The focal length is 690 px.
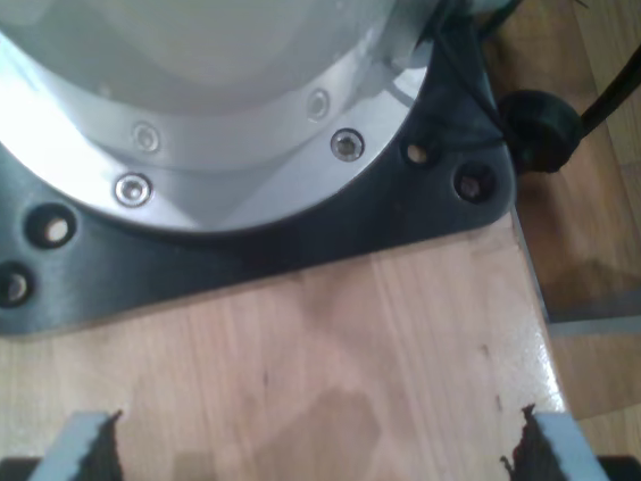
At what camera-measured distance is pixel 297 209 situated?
17.4 cm

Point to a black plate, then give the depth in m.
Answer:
(257, 249), 0.182 m

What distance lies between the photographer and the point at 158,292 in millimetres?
178

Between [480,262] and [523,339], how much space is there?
0.95 inches

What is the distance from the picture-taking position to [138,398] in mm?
178

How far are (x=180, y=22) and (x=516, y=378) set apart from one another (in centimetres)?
13.3

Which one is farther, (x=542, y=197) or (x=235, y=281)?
(x=542, y=197)

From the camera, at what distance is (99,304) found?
0.176 m

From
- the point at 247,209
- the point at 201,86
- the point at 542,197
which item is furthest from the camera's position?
the point at 542,197

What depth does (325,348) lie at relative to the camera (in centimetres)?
18.4

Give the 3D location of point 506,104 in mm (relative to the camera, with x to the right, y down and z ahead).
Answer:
(51, -38, 192)

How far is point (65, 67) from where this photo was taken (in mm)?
119

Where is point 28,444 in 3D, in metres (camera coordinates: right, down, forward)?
(-0.072, 0.050, 0.174)

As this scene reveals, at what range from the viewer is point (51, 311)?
0.174 metres

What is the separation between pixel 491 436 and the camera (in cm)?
18.5

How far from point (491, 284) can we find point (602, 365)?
0.854 metres

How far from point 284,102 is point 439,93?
0.214 ft

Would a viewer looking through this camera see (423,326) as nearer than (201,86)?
No
